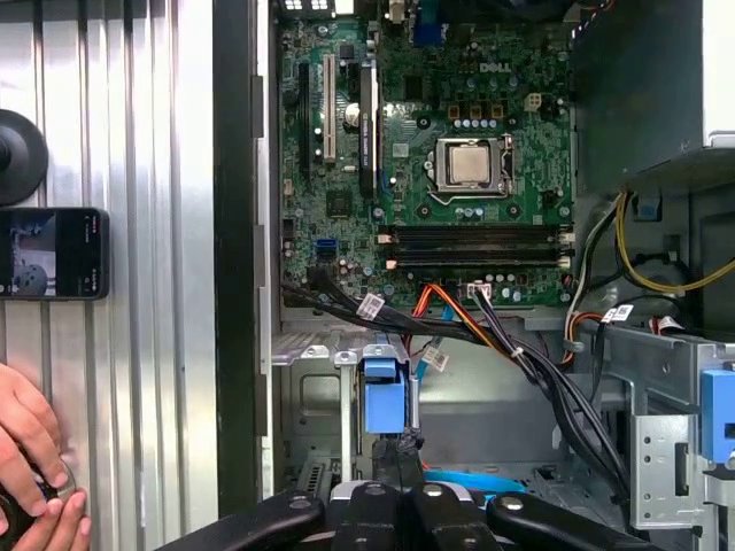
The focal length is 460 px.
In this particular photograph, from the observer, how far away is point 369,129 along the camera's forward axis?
1.019 ft

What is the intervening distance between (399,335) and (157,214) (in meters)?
0.24

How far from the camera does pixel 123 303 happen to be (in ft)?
1.30

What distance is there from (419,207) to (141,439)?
0.32 m

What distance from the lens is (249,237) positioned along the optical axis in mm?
225

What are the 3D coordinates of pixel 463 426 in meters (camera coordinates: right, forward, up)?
(0.084, 0.398, -0.128)

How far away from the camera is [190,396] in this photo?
0.40m

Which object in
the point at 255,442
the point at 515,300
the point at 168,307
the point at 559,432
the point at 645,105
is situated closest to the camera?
the point at 255,442

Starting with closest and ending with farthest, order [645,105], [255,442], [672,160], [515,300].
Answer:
1. [255,442]
2. [672,160]
3. [645,105]
4. [515,300]

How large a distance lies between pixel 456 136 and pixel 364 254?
0.12m

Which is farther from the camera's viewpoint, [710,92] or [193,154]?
[193,154]

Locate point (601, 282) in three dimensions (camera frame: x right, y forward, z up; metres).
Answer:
(0.200, 0.387, -0.002)

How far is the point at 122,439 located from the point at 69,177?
23.6 centimetres

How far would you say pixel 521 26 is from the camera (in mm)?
379

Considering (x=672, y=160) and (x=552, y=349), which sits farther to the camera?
(x=552, y=349)

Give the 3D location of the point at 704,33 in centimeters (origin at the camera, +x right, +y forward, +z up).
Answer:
(18.0, 24.0, 13.2)

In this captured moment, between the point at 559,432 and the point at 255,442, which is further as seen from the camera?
the point at 559,432

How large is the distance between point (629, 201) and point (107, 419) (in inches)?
19.55

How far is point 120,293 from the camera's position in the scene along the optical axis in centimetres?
39.8

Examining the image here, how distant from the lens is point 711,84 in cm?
24.0

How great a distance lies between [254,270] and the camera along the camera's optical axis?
0.23 metres

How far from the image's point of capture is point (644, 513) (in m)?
0.24

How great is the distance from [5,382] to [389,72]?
415 millimetres
